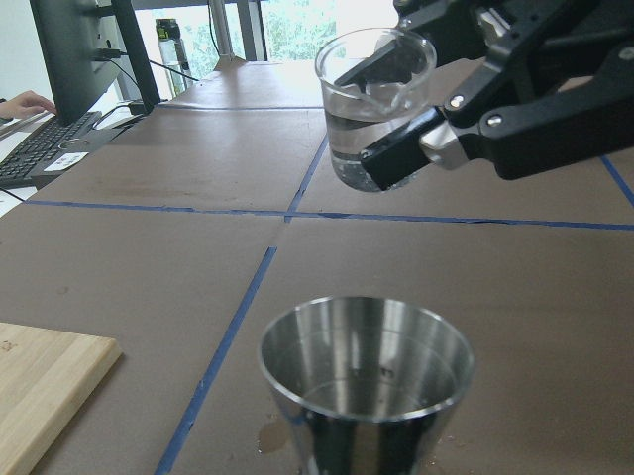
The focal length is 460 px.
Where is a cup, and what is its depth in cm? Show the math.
Position in the image: (372, 71)
Opposite edges: (349, 185), (382, 28)
Size in the image = √((382 − 349)² + (185 − 28)²) = 160 px
Actual size ≈ 6.4 cm
Distance from the camera = focal length × actual size / size in the image = 460 × 6.4 / 160 = 18.4 cm
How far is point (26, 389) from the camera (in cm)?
34.9
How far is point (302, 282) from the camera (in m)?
0.46
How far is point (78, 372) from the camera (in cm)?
36.1
